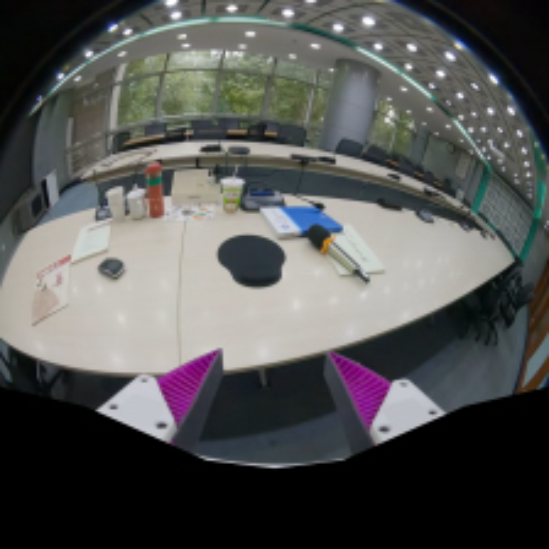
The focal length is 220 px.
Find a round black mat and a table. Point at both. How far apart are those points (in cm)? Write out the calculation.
Round black mat: pixel (251, 258), depth ≈ 64.0 cm
Table: pixel (172, 307), depth ≈ 46.8 cm
Gap in the image plane ≈ 21.4 cm
Depth gap = 64.0 − 46.8 = 17.2 cm
Distance = √(gap in the image plane² + depth gap²) = √(21.4² + 17.2²) = 27.5 cm
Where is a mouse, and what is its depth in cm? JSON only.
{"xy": [111, 268], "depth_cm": 48.8}
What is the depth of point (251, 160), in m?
1.784
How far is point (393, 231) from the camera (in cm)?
100.6
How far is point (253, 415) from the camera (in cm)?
92.6
